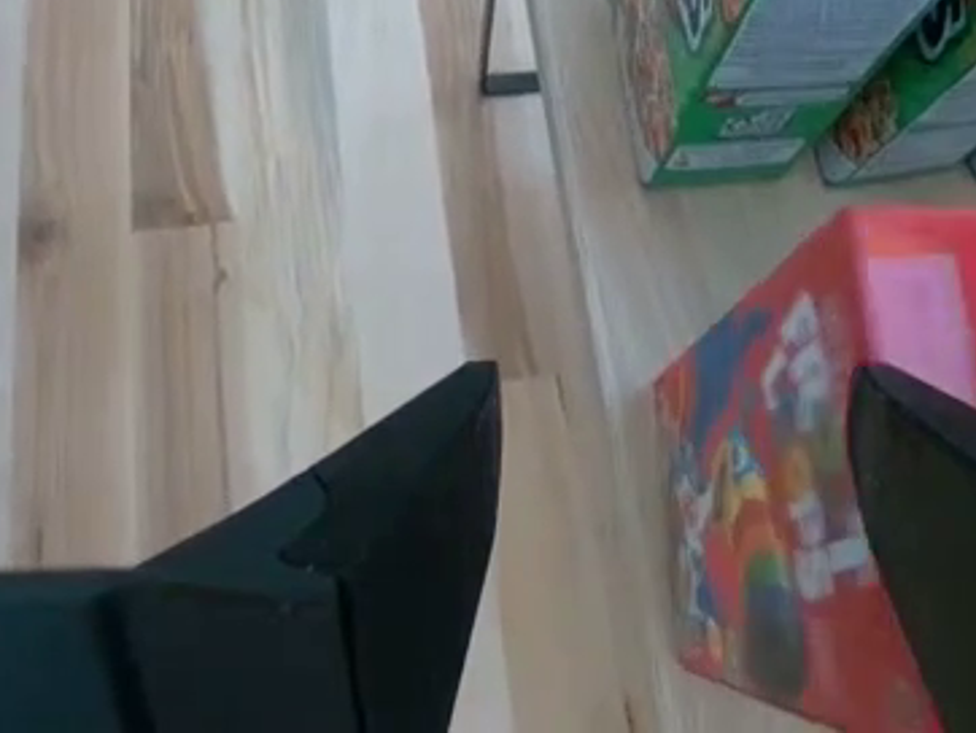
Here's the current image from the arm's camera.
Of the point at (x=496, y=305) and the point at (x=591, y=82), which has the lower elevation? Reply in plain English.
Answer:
It's the point at (x=496, y=305).
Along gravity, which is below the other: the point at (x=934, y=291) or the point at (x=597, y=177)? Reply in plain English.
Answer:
It's the point at (x=597, y=177).
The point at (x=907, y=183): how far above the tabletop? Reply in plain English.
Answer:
It's 15.2cm up.
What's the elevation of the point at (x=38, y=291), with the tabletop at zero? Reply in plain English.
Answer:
Its height is 0.0cm.
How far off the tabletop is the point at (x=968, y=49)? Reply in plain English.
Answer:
It's 22.4cm up.
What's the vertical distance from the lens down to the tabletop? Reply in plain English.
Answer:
It's 37.4cm up.
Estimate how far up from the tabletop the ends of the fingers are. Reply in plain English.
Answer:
I'd estimate 26.9cm.
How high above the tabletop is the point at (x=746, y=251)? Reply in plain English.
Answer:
It's 15.1cm up.
